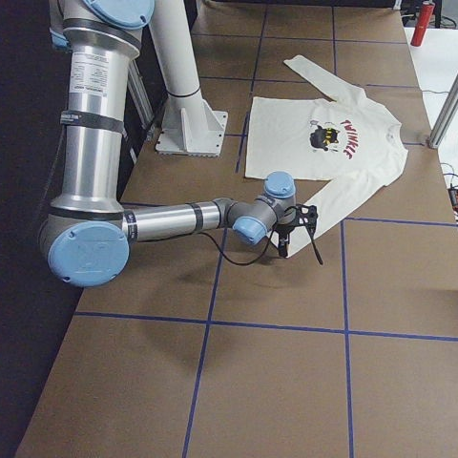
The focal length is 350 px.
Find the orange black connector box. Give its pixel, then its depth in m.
(457, 196), 1.382 m
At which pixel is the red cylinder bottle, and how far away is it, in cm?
(425, 14), 195.1 cm
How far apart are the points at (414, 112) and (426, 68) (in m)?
0.57
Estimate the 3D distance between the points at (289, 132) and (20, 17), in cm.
94.2
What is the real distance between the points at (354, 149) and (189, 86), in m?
0.68
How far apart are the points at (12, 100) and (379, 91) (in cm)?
142.1
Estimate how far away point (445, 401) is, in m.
0.90
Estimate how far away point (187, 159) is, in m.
1.40
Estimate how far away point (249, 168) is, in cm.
136.6
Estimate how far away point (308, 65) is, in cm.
177.6
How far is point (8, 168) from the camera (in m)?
0.80
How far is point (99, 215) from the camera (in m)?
0.57
